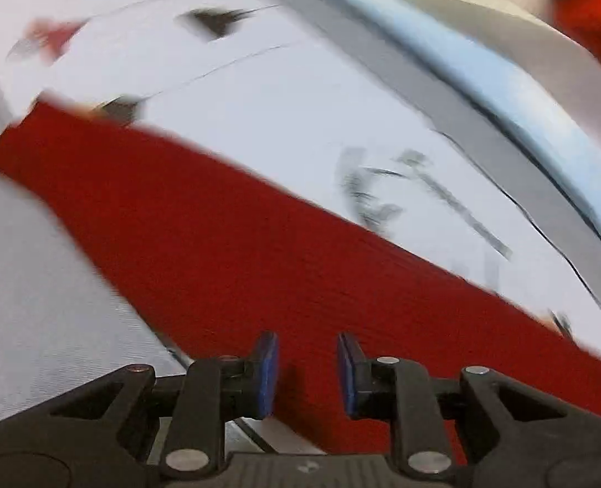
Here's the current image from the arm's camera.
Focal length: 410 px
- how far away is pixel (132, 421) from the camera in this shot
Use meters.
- ~0.073 meters
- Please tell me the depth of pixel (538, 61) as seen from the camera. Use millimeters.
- ~439 millimeters
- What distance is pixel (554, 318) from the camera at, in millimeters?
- ~317 millimeters
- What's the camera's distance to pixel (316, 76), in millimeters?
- ~362 millimeters
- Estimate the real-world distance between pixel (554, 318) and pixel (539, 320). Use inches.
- ~0.9 inches
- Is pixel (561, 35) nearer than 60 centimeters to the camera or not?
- yes
